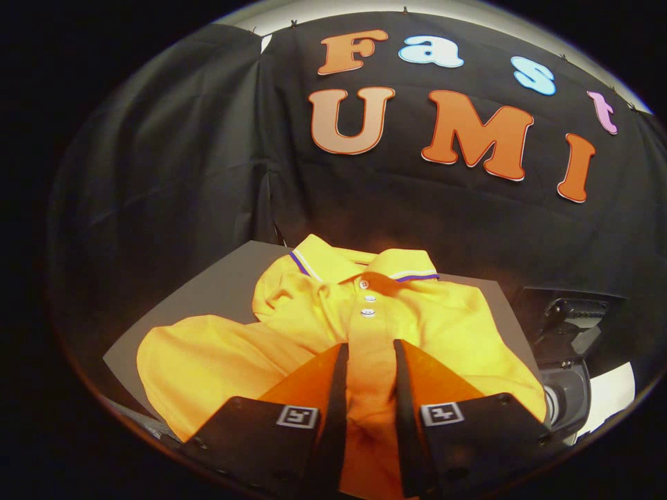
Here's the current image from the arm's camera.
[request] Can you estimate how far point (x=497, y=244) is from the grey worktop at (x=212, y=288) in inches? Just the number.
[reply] 35.7
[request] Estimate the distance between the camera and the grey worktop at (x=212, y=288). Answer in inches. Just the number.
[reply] 10.9
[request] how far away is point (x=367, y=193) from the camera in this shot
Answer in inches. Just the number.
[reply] 33.1
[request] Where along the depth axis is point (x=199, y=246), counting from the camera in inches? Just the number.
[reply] 31.2
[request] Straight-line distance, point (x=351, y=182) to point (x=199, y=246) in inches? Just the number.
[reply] 26.0
